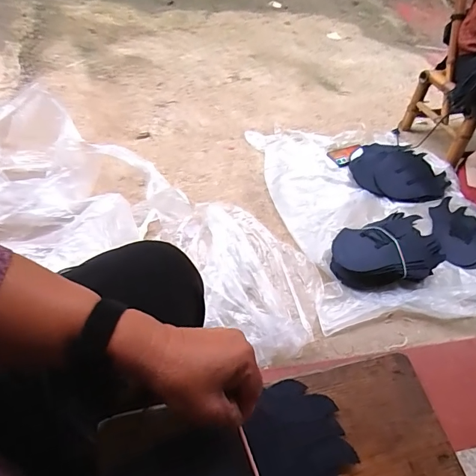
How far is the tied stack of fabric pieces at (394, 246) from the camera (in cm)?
107.7
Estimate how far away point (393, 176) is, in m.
1.337
